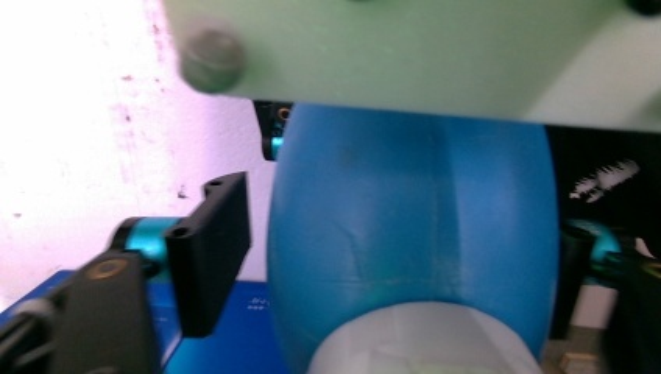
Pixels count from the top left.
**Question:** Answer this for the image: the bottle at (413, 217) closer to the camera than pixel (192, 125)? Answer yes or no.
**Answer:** yes

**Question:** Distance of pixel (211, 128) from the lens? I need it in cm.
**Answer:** approx. 27.7 cm

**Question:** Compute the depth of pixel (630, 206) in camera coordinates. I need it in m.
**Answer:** approx. 0.339 m

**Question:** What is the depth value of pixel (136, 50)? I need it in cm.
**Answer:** approx. 25.5 cm

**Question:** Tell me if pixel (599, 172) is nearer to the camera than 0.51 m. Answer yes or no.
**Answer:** yes

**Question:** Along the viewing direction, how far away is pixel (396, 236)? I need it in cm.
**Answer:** approx. 6.0 cm

